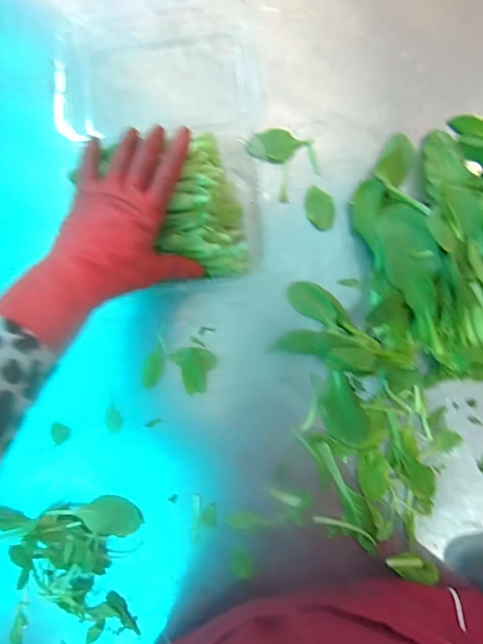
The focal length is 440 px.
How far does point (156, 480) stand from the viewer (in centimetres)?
49.4

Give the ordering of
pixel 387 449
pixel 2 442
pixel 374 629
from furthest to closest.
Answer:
pixel 387 449 > pixel 374 629 > pixel 2 442

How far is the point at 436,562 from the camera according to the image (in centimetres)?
47.8

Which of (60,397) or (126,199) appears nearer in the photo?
(126,199)

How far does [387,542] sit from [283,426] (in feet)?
0.553

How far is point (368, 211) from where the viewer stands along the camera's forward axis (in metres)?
0.468

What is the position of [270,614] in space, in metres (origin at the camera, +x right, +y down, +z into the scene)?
(0.022, 0.225, 0.338)

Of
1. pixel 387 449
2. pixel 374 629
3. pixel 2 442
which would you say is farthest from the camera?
pixel 387 449

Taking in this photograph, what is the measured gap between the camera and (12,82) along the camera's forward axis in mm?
509

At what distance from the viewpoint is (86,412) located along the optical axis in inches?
19.57

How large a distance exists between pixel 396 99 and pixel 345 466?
1.340 feet

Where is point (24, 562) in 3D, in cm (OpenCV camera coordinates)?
(-23.2, 25.7, 47.1)

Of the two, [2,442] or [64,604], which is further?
[64,604]

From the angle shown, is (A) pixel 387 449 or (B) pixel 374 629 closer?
(B) pixel 374 629

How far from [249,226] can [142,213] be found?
0.512 ft

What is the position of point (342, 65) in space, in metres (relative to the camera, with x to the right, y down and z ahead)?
(0.113, -0.287, 0.492)

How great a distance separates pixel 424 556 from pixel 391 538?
4.2 cm

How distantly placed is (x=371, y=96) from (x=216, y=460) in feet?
1.446

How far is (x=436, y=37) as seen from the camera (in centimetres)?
48.2

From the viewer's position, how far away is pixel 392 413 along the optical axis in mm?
482

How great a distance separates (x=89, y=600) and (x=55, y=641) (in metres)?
0.056

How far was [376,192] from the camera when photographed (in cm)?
46.1

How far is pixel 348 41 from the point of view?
0.492 metres
